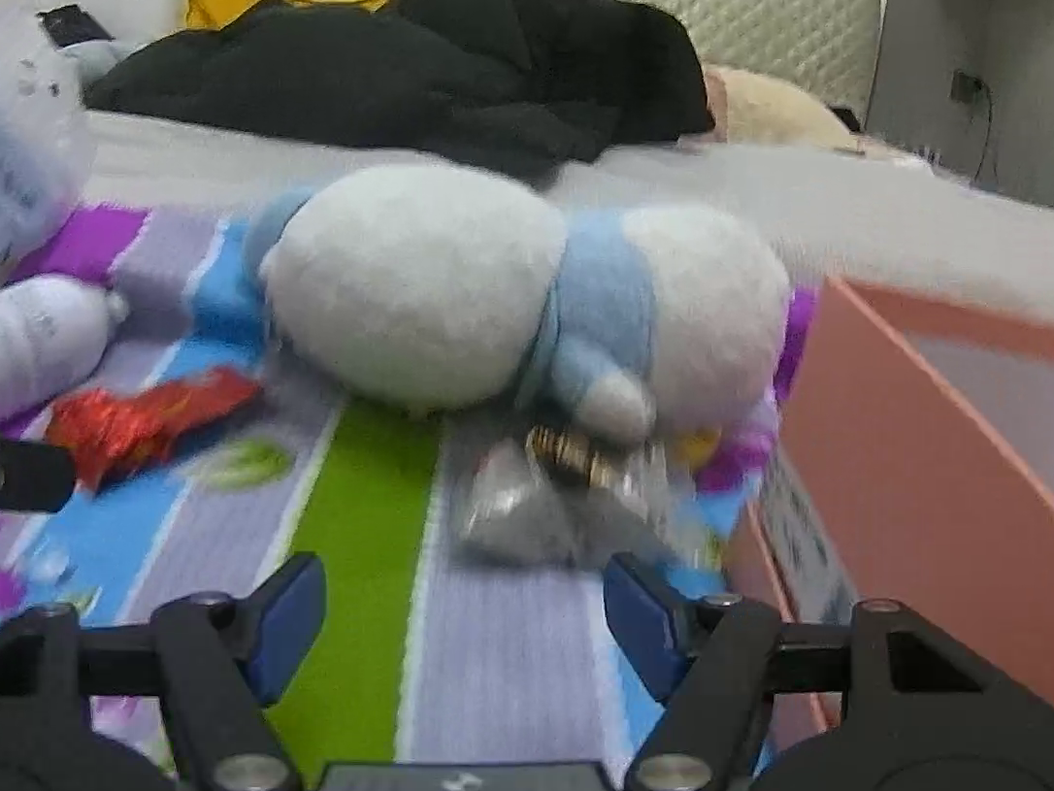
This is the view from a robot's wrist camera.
more distant of the salmon-pink box / the white bottle at pixel x=3, y=352: The white bottle.
object width the white-and-blue plush toy: 3.6 in.
the white-and-blue plush toy z-depth: 10.8 in.
point-to-point distance the red snack bar at pixel x=111, y=436–the white bottle at pixel x=3, y=352: 2.8 in.
